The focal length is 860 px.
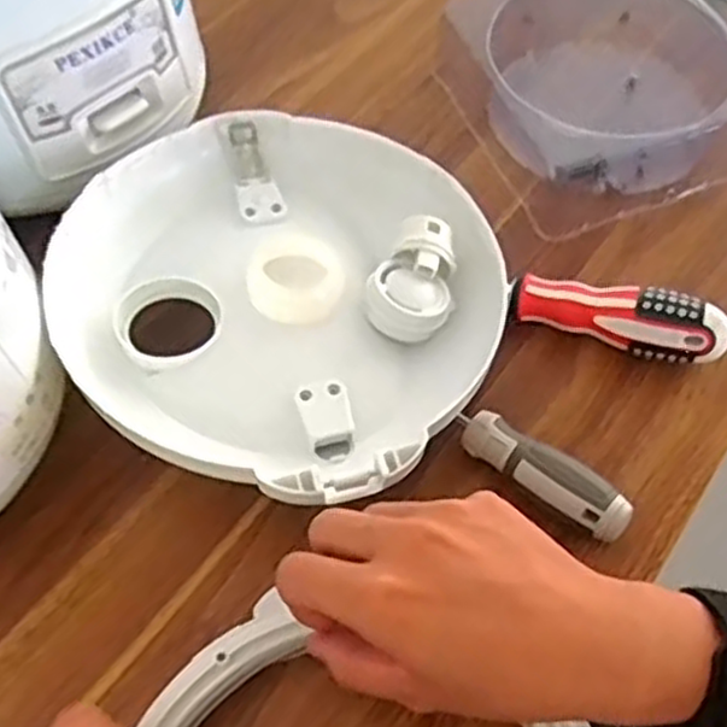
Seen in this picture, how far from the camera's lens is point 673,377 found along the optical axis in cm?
43.7

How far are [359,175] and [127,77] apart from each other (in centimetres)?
12.2

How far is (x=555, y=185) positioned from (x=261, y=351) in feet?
0.708

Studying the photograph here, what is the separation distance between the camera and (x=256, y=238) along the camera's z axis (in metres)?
0.459

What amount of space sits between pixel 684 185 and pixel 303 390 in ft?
0.929

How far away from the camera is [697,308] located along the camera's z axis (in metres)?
0.420

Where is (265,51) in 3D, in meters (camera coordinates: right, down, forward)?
(-0.060, -0.209, 0.623)

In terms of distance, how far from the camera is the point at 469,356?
41.2cm

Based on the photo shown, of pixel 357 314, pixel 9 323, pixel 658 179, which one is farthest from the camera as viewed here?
pixel 658 179

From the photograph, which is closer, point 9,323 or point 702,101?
point 9,323

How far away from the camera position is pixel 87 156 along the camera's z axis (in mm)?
480

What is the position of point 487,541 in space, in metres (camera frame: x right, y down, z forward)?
(0.047, 0.066, 0.309)

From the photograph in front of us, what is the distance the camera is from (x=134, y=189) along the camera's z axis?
0.460 meters

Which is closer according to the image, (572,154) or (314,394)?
(314,394)

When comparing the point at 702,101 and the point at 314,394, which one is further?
the point at 702,101

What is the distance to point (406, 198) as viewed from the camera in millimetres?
469

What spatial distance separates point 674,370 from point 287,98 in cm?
32.0

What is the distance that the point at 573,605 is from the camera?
293 millimetres

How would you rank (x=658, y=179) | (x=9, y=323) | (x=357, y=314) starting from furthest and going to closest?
(x=658, y=179) > (x=357, y=314) > (x=9, y=323)

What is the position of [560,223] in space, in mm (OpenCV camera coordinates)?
(119, -83, 508)

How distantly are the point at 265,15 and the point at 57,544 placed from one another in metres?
0.402

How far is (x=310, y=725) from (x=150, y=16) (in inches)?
13.69

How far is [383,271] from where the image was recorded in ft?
1.418
